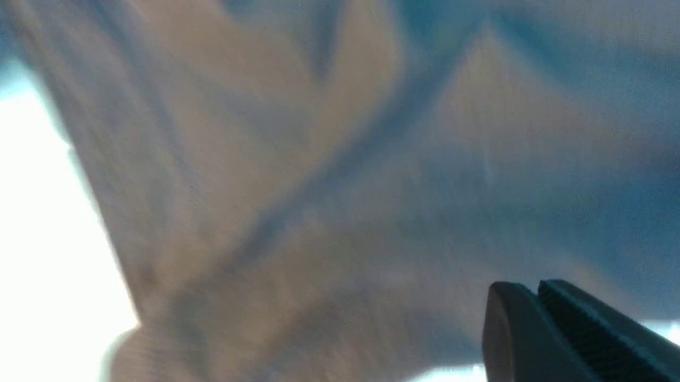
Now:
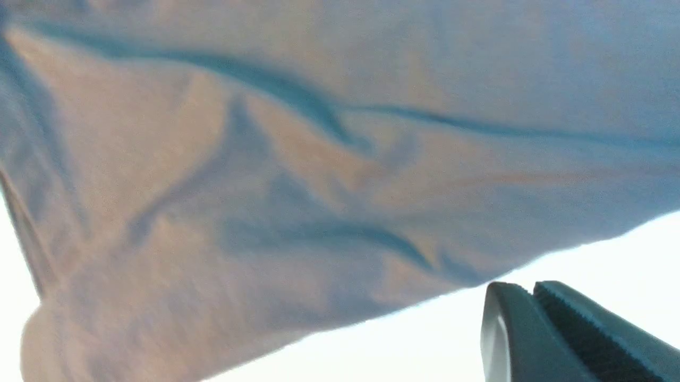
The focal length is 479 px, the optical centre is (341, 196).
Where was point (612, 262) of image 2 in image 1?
out of view
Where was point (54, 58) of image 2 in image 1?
out of view
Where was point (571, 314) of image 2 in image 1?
on the gripper
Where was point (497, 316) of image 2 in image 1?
on the gripper
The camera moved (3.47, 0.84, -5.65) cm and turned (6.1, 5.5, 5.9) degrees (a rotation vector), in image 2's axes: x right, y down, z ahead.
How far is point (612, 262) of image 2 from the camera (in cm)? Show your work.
Match in image 1: out of view, so can't triangulate
Depth ≈ 30.6 cm
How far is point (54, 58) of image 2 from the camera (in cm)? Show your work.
Match in image 1: out of view, so can't triangulate
Depth ≈ 25.1 cm
